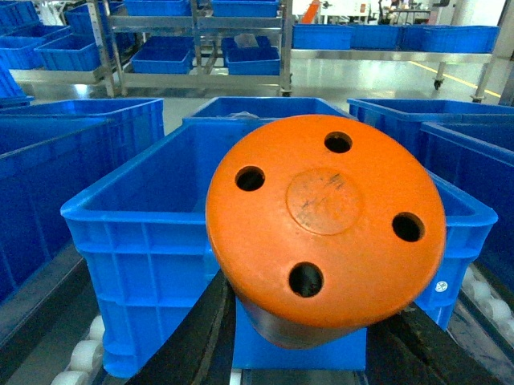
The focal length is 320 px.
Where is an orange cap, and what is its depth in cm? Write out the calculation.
Position in the image: (326, 221)
Opposite edges: (224, 272), (425, 171)
Size in pixels = sqrt((425 - 224)^2 + (272 - 171)^2) = 225 px
Real size ≈ 4.6 cm
Distance = focal length * real size / size in pixels = 320 * 4.6 / 225 = 6.5 cm
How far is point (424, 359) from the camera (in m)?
0.071
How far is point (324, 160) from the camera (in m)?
0.066
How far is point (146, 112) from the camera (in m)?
0.895
